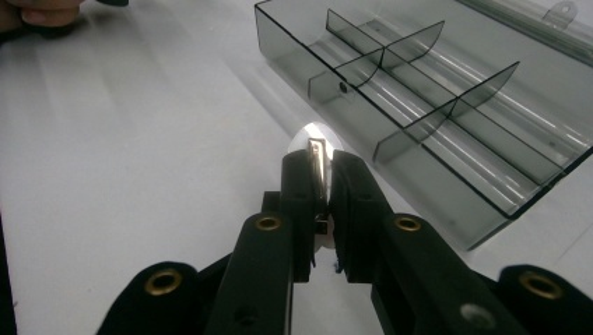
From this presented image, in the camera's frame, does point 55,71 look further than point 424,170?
Yes

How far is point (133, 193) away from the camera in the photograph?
164 millimetres

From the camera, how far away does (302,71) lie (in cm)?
17.9

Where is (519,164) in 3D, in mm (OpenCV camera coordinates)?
(128, -2, 172)

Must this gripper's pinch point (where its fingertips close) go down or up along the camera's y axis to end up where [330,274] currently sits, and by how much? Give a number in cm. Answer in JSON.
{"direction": "down", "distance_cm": 4.0}

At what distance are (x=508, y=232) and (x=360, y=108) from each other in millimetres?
96

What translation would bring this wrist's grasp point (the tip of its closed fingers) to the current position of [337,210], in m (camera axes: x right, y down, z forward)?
(0.003, 0.004, -0.023)

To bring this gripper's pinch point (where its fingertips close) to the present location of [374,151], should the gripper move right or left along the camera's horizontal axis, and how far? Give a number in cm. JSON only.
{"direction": "right", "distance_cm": 3.2}

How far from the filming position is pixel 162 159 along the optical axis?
17.7cm

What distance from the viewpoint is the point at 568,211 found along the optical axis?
0.15 metres

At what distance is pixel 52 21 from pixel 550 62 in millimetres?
350

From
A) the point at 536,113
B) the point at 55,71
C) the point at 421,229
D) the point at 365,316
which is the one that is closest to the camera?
the point at 421,229

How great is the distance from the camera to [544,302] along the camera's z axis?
51 millimetres

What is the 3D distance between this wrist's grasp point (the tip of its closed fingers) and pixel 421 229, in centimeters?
5.0

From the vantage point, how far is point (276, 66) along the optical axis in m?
0.21

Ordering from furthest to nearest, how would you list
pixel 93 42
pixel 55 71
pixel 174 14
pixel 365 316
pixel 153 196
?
pixel 174 14
pixel 93 42
pixel 55 71
pixel 153 196
pixel 365 316

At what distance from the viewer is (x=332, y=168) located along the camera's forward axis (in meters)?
0.10

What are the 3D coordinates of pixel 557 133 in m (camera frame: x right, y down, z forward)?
(0.161, -0.022, 0.185)

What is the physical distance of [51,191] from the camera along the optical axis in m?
0.17

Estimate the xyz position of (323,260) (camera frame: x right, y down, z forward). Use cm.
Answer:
(1.3, 4.3, 14.1)

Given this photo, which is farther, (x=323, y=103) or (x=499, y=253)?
(x=323, y=103)

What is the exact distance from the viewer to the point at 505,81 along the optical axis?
19.4cm

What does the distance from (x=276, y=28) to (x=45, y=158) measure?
15.7 centimetres

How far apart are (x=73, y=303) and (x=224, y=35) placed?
0.686 feet

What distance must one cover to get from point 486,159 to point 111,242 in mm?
206

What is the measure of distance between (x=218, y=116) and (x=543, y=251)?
190 mm

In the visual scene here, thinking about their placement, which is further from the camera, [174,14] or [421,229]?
[174,14]
